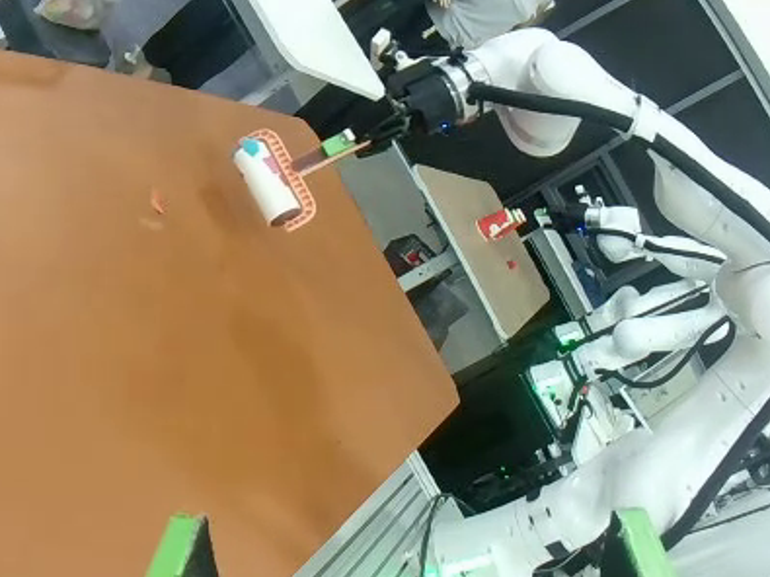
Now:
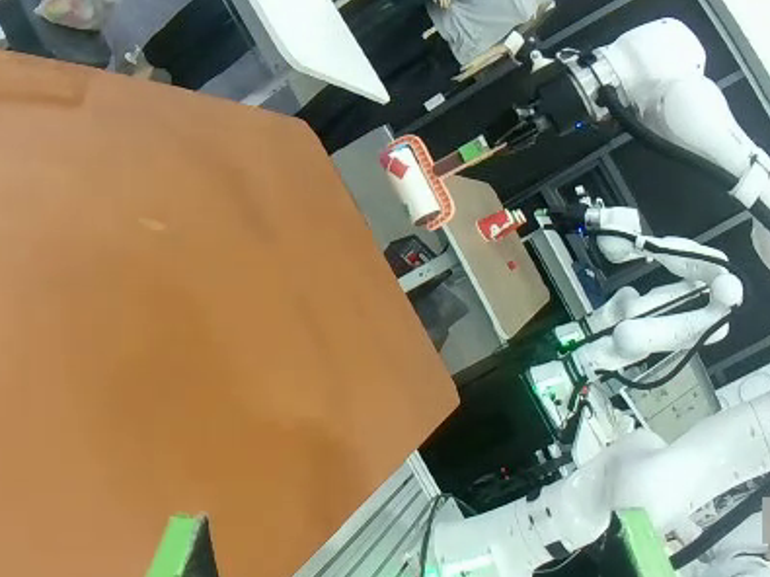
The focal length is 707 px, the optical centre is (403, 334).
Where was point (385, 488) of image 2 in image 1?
[384, 487]
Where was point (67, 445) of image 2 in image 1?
[66, 445]
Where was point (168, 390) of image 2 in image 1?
[168, 390]
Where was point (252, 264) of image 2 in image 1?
[251, 263]
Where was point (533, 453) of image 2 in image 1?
[532, 452]
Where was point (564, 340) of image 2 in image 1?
[564, 339]
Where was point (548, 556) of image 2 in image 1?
[548, 556]
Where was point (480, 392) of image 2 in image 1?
[480, 392]
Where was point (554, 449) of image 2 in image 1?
[554, 448]
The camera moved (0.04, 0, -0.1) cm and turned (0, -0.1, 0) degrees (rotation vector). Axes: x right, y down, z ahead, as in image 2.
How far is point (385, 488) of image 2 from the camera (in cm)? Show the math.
Match in image 1: (384, 487)
Lens distortion: small
With the camera's turn undone = (384, 487) rotated by (0, 0.1, 0) degrees = (385, 487)
Disparity in y = 487 - 488 = -1 px, too small to triangulate
Depth by eye ~ 106.0 cm
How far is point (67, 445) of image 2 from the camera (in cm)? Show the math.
Match in image 1: (66, 445)
Lens distortion: too large to triangulate
Depth by eye ~ 45.8 cm
